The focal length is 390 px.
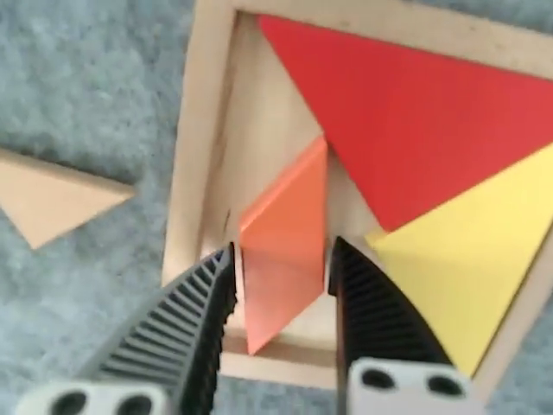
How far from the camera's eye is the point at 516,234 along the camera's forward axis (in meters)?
0.123

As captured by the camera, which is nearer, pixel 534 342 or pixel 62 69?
pixel 62 69

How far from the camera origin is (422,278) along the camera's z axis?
129mm

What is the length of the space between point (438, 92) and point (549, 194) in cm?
4.8

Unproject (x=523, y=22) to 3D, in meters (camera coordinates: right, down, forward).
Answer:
(0.067, -0.050, 0.105)

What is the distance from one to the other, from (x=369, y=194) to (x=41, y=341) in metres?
0.127

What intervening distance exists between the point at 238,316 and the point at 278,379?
0.093 feet

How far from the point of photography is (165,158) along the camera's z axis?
4.62 inches

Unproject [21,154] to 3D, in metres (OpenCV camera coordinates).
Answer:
(-0.075, -0.016, 0.116)

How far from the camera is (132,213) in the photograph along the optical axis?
0.124 m

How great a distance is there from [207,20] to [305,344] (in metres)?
0.112

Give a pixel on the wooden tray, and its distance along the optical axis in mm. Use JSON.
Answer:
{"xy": [203, 130], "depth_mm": 110}

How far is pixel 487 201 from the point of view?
0.118 metres

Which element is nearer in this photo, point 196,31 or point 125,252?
point 196,31

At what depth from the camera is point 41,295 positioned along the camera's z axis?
0.134m

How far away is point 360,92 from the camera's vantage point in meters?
0.107

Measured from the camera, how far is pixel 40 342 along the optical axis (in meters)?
0.142
